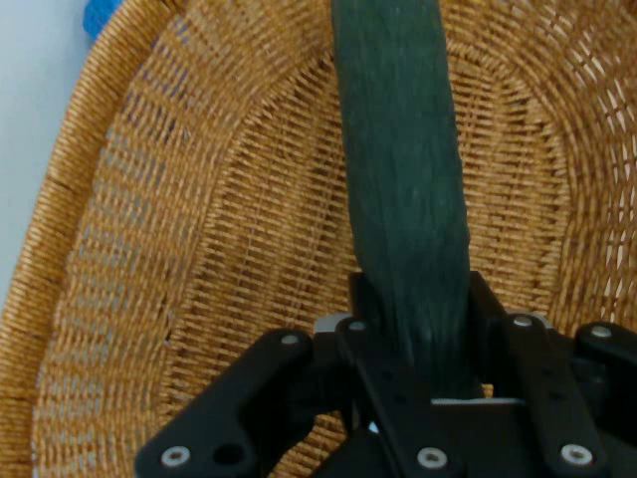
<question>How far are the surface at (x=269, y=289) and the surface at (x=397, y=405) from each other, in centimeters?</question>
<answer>About 19.7 cm.</answer>
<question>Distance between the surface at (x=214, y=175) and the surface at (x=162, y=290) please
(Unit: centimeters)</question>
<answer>About 6.4 cm.</answer>
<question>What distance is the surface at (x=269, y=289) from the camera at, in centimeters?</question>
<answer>About 30.1 cm.</answer>
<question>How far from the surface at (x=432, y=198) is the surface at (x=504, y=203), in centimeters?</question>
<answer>About 12.9 cm.</answer>
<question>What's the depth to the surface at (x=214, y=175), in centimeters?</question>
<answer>About 31.2 cm.</answer>
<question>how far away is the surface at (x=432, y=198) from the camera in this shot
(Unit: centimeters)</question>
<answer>About 16.7 cm.</answer>
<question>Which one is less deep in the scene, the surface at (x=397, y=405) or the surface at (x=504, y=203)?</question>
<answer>The surface at (x=397, y=405).</answer>
